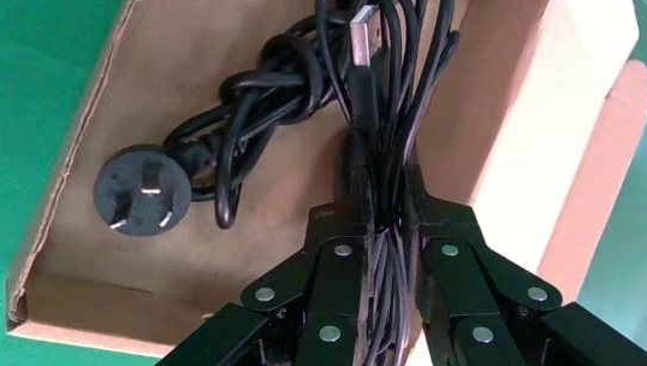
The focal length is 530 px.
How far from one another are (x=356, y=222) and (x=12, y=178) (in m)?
0.156

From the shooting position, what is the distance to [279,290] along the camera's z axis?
105 mm

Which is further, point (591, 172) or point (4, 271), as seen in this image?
point (591, 172)

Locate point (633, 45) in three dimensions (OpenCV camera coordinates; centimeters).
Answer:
(24.5, -10.9, 39.7)

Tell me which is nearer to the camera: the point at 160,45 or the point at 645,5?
the point at 160,45

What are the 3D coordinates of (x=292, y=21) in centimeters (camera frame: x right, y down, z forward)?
(-1.5, -7.9, 25.7)

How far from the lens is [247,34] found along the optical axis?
0.247 metres

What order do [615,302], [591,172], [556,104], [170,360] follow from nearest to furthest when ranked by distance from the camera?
1. [170,360]
2. [556,104]
3. [591,172]
4. [615,302]

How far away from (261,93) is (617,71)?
0.306 m

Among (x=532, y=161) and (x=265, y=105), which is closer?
(x=265, y=105)

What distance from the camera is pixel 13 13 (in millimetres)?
202

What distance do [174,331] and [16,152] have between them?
0.095m

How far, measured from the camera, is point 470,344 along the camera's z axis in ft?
0.275

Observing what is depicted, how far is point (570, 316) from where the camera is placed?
93 mm

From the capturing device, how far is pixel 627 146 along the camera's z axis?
1.404 ft

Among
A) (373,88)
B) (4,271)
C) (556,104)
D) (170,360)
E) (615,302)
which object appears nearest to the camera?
(170,360)

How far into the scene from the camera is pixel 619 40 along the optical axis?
0.380 metres

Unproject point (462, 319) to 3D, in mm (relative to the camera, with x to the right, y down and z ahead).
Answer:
(24, 24, 90)

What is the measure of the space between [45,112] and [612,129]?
0.400 metres

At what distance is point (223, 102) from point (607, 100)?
1.032ft

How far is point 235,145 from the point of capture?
23.2 centimetres

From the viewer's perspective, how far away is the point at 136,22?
22.3cm

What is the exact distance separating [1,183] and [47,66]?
49mm
